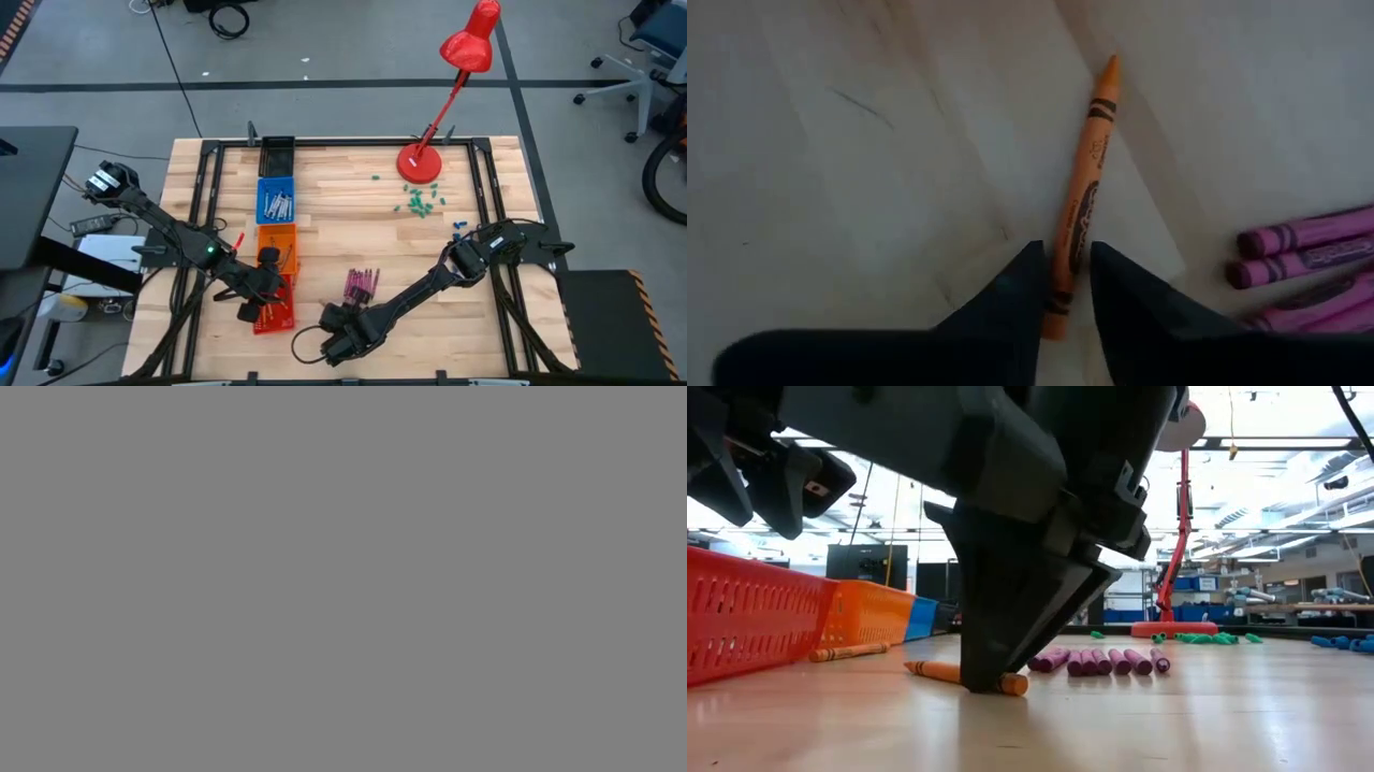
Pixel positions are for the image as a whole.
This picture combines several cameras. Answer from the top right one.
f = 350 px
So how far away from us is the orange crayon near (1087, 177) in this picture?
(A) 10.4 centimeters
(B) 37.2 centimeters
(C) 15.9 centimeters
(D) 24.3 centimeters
(A)

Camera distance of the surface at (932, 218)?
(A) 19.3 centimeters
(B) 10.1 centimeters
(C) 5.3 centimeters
(B)

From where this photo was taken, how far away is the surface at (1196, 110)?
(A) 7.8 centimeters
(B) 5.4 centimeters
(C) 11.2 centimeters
(C)

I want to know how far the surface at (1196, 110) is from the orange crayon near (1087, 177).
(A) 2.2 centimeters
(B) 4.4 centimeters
(B)

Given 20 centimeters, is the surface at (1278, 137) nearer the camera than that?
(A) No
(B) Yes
(B)

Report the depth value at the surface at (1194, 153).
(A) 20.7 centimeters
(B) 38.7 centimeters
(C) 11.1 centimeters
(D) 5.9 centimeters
(C)

